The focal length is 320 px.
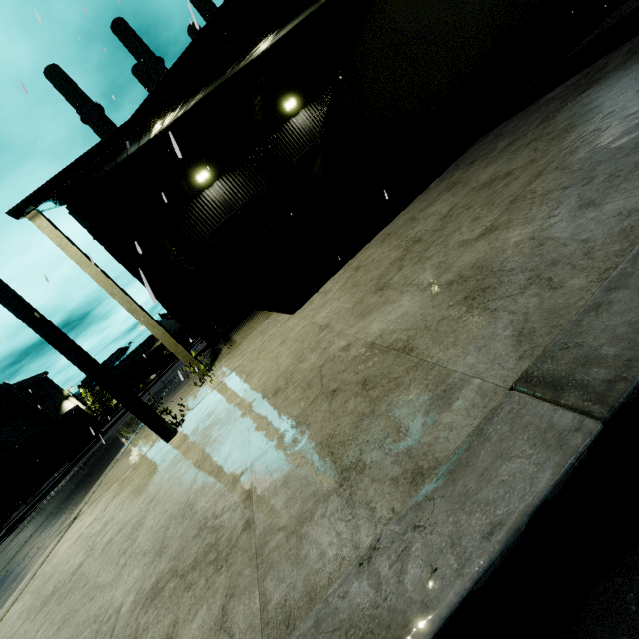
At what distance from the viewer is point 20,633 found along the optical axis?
2.90 m

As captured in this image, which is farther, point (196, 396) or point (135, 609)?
point (196, 396)

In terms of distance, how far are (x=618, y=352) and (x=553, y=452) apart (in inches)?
15.4

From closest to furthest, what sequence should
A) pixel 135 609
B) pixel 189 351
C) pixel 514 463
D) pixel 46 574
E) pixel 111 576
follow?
pixel 514 463 < pixel 135 609 < pixel 111 576 < pixel 46 574 < pixel 189 351

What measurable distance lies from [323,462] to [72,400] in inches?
3286

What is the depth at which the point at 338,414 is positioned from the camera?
1.94 meters

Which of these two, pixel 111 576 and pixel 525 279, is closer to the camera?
pixel 525 279

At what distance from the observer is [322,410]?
2.13 meters

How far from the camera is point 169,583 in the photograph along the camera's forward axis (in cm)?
181

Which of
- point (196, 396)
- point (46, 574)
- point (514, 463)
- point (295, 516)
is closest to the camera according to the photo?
point (514, 463)

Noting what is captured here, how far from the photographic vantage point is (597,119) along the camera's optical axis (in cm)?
276

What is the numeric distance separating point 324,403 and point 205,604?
3.84 ft

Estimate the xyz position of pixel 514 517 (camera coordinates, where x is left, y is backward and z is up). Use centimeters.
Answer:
(-51, -84, -52)

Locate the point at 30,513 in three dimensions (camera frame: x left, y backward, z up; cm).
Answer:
(1619, -1789, -1087)

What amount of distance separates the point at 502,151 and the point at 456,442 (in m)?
4.63

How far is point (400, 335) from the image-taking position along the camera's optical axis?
2.18m

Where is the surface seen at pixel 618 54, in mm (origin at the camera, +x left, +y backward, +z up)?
(-3747, -4004, 3322)

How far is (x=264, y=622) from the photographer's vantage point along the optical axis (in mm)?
1162

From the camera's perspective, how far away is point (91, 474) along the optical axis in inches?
455

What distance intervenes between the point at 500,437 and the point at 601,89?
4339 millimetres

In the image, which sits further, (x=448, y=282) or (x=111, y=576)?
(x=111, y=576)

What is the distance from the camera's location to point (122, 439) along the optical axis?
1370cm

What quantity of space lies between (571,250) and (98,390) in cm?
8621
